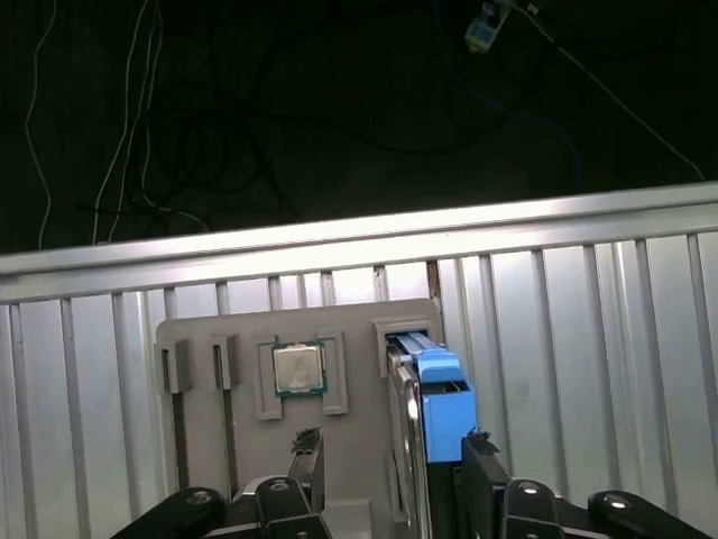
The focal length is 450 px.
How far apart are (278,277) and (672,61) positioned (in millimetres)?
1365

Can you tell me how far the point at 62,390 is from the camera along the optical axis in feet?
1.080

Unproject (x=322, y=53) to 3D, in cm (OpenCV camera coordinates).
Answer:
(-9.6, -58.7, 116.9)

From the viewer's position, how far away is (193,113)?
1180 mm

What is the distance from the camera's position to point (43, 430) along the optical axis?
0.328 meters

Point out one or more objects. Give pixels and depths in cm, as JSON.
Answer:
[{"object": "disk", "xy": [440, 407], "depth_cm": 17.3}, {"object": "grey fixture plate", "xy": [359, 327], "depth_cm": 32.5}, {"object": "processor chip", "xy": [297, 367], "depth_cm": 31.2}]

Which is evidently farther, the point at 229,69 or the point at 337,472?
the point at 229,69

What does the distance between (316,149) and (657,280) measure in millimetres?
961

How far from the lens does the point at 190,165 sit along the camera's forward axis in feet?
3.863

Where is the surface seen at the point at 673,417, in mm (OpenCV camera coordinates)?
(236, 107, 329)

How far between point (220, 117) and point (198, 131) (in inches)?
2.82

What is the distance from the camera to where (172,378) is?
30.0 cm

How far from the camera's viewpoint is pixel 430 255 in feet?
1.096

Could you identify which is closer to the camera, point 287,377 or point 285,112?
point 287,377

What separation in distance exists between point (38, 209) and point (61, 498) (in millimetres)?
1128

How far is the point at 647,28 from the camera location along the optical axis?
1.181 m

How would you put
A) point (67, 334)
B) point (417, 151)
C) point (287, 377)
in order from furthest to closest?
point (417, 151), point (67, 334), point (287, 377)

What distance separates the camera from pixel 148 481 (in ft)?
1.072
